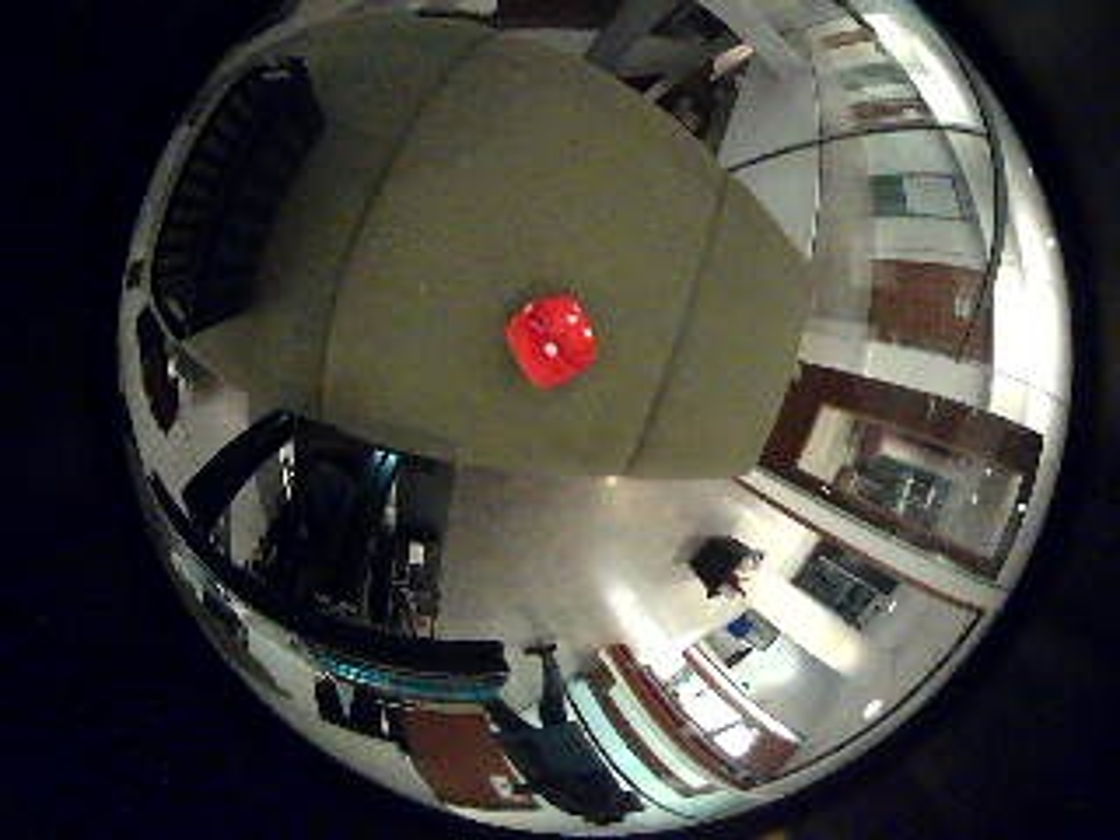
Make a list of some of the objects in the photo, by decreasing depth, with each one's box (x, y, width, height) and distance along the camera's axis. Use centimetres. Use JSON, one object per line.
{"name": "black chair", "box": [690, 536, 73, 62], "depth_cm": 135.5}
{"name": "red dice", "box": [504, 294, 94, 94], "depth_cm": 33.1}

